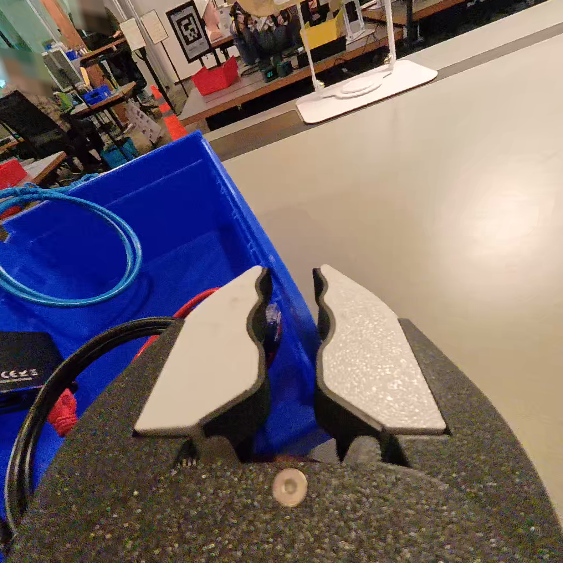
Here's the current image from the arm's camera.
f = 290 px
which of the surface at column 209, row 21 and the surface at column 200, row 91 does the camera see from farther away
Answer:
The surface at column 209, row 21
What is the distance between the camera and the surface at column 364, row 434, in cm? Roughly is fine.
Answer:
6 centimeters
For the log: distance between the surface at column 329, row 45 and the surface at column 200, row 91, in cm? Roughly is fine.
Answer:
82 centimeters
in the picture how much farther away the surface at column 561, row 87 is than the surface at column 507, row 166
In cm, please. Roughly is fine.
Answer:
6 centimeters
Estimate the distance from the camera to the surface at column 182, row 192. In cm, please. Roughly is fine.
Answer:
34 centimeters
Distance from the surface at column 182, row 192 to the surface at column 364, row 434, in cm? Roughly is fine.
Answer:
33 centimeters
